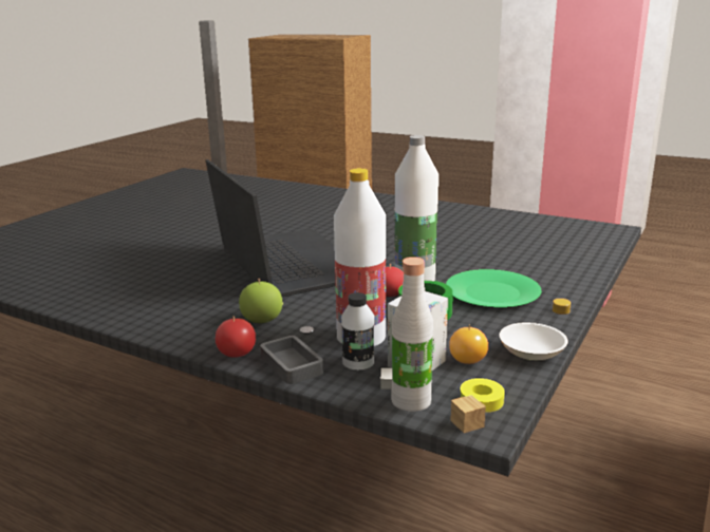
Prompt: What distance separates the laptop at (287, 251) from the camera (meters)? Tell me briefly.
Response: Roughly 1.66 m.

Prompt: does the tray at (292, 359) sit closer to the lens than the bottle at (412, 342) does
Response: no

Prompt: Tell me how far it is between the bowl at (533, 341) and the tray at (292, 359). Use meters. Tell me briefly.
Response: 0.43 m

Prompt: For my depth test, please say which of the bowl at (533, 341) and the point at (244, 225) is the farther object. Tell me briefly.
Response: The point at (244, 225) is the farther one.

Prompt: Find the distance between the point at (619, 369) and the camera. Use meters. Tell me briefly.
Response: Around 2.34 m.

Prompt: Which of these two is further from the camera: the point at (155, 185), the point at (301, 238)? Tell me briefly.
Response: That would be the point at (155, 185).

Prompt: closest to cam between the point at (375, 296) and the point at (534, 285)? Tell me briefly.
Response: The nearer one is the point at (375, 296).

